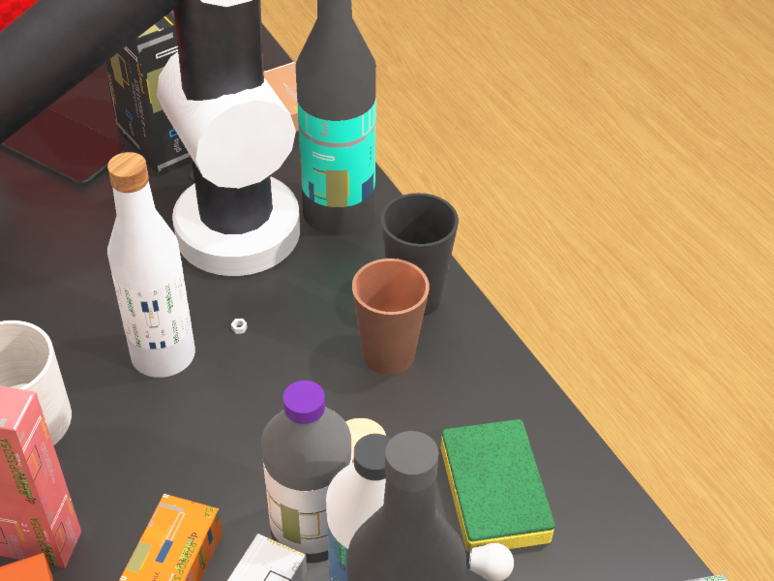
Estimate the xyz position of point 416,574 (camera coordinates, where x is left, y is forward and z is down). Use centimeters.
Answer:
(-1.8, 70.7, 17.1)

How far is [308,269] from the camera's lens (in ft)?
3.866

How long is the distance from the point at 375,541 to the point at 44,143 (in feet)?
2.497

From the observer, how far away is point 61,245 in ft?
3.928

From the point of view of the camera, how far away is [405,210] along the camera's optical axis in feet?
3.635

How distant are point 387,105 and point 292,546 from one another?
6.683ft

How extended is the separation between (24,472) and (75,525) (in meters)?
0.121

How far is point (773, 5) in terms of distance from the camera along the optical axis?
10.462 feet

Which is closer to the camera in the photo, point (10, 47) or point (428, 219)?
point (10, 47)

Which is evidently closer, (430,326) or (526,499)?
(526,499)

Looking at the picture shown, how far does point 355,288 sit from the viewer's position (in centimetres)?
103.3

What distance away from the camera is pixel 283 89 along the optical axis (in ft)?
4.388

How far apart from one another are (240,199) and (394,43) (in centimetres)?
199.8

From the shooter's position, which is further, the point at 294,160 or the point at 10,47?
the point at 294,160

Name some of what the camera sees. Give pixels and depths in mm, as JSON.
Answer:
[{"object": "bottle", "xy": [303, 468], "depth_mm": 860}, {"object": "bulb", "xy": [491, 562], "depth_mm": 922}]

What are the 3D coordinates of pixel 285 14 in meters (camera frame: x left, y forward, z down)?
(0.270, 3.126, -0.737)

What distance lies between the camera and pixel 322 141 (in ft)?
3.690

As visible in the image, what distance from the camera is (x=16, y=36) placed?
98.8 centimetres
